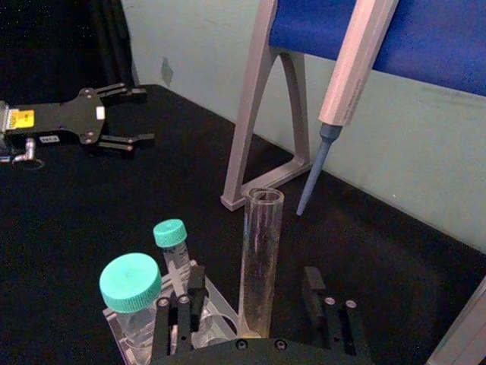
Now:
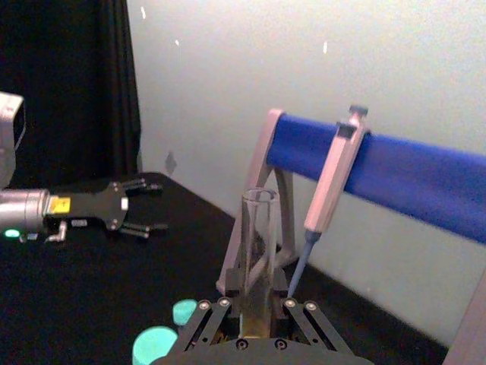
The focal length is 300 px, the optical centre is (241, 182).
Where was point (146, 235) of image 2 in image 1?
[130, 148]
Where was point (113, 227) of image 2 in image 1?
[88, 141]
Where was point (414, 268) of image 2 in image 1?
[453, 168]
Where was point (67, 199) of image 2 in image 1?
[31, 111]
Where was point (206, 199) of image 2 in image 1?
[209, 109]
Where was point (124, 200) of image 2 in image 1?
[100, 109]
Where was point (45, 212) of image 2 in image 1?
[4, 128]
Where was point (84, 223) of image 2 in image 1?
[55, 138]
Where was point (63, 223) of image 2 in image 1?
[30, 140]
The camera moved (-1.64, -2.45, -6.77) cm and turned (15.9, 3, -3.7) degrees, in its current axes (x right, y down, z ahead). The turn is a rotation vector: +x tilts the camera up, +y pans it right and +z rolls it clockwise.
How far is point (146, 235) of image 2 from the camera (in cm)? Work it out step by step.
In image 1: (130, 148)
Lens distortion: small
Corrected for the turn = (130, 148) rotated by (-15.9, -3, 3.7) degrees = (111, 224)
Parallax in x = 111 - 146 = -35 px
Pixels from centre = 111 - 241 = -130 px
Depth = (focal length * move right - pixels from centre * move ahead) / parallax = (300 * (-1.64) - (-130) * (-6.77)) / (-35) = (-492 - 880.1) / (-35) = -1372.1 / (-35) = 39.2 cm
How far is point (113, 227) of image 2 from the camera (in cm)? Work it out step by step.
In image 1: (88, 141)
Lens distortion: small
Corrected for the turn = (88, 141) rotated by (-15.9, -3, 3.7) degrees = (69, 214)
Parallax in x = 69 - 113 = -44 px
Pixels from centre = 69 - 241 = -172 px
Depth = (focal length * move right - pixels from centre * move ahead) / parallax = (300 * (-1.64) - (-172) * (-6.77)) / (-44) = (-492 - 1164.44) / (-44) = -1656.44 / (-44) = 37.6 cm
